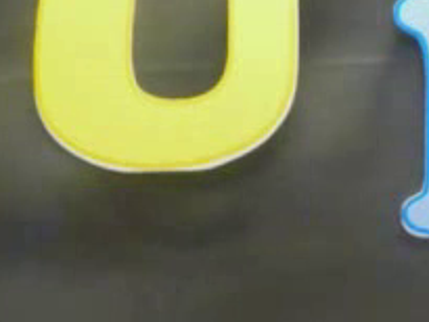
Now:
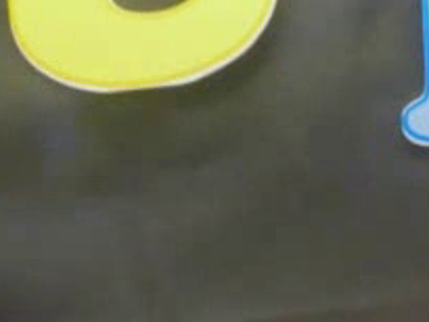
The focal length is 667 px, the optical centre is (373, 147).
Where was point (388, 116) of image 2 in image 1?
[388, 207]
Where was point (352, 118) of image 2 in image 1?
[355, 205]
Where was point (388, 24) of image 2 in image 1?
[393, 122]
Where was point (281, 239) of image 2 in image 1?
[284, 315]
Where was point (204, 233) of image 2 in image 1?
[211, 306]
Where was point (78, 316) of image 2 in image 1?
out of view
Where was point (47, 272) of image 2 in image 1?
out of view
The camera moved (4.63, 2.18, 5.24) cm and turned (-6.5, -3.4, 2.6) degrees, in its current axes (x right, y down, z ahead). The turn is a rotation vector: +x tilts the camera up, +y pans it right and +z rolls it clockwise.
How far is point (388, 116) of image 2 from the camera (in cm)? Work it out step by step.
In image 1: (388, 207)
Lens distortion: too large to triangulate
Depth by eye ~ 63.5 cm
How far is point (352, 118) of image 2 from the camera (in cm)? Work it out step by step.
In image 1: (355, 205)
Lens distortion: too large to triangulate
Depth by eye ~ 63.5 cm
